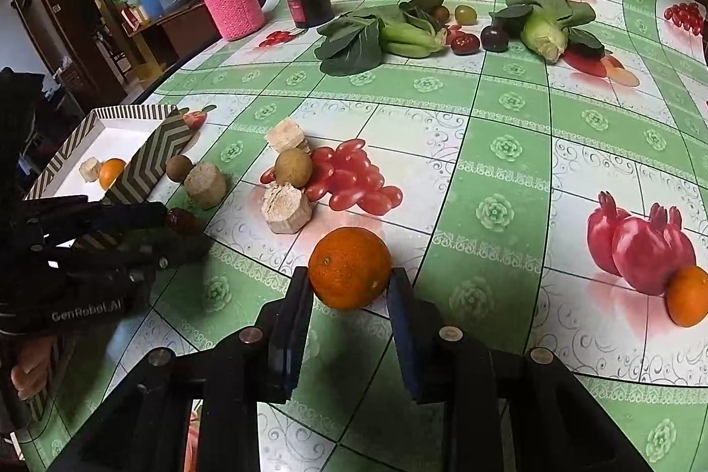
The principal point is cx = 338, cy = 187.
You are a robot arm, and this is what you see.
[request] What is the camera-relative position of the kiwi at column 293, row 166, in centimeters, with the axes x right, y down, z forward?
[reply] (-3.1, -1.7, 17.4)
[request] In centimeters, what is the displacement from the camera's optical center to the dark jar? Use the axes x right, y down, z forward.
[reply] (-4.9, -25.4, 34.4)
